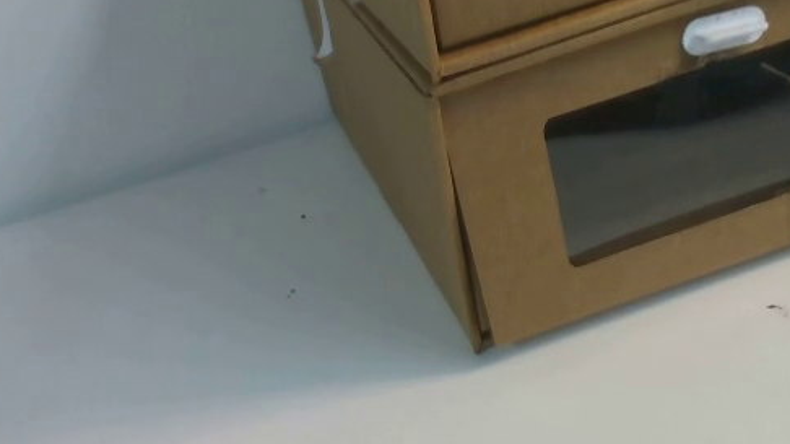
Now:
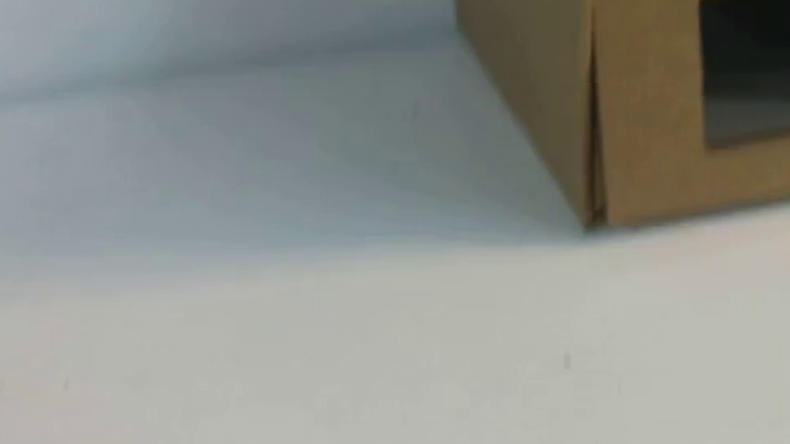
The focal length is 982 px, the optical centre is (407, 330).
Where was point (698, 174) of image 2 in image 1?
[568, 286]
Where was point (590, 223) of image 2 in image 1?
[479, 344]
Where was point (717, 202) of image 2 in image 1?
[590, 306]
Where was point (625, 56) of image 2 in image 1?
[484, 198]
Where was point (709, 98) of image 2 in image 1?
[566, 220]
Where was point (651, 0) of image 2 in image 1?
[500, 148]
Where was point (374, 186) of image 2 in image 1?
[271, 316]
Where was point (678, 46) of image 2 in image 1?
[531, 182]
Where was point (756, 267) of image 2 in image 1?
[631, 370]
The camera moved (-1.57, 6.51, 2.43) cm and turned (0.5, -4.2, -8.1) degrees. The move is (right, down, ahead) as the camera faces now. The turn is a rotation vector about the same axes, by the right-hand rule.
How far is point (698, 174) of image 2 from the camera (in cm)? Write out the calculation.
In image 1: (568, 286)
Lens distortion: small
With the camera's turn undone = (568, 286) rotated by (-0.5, 4.2, 8.1) degrees = (647, 323)
Disparity in y = 323 - 174 = 149 px
Pixels from centre = 323 - 330 = -7 px
Depth = (focal length * move down - pixels from centre * move ahead) / disparity = (982 * 6.51 - (-7) * 2.43) / 149 = (6392.82 - (-17.01)) / 149 = 6409.83 / 149 = 43.0 cm
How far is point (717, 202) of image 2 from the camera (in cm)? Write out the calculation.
In image 1: (590, 306)
Lens distortion: small
With the camera's turn undone = (590, 306) rotated by (-0.5, 4.2, 8.1) degrees = (666, 346)
Disparity in y = 346 - 202 = 144 px
Pixels from centre = 346 - 330 = 16 px
Depth = (focal length * move down - pixels from centre * move ahead) / disparity = (982 * 6.51 - 16 * 2.43) / 144 = (6392.82 - 38.88) / 144 = 6353.94 / 144 = 44.1 cm
